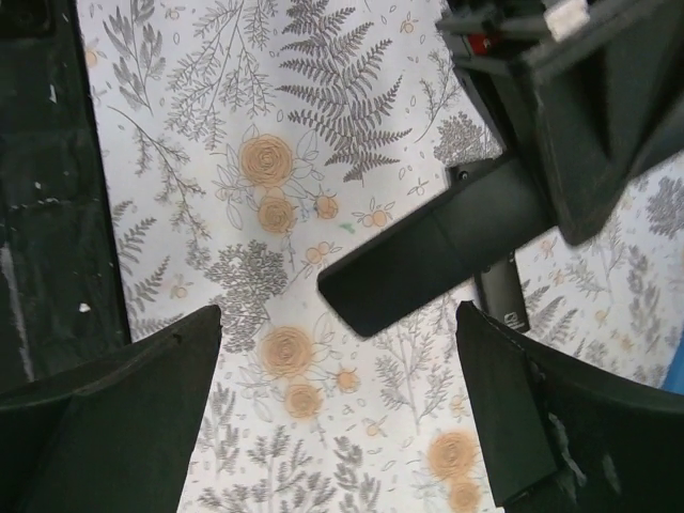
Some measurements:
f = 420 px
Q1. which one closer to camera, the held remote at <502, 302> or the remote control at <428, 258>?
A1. The remote control

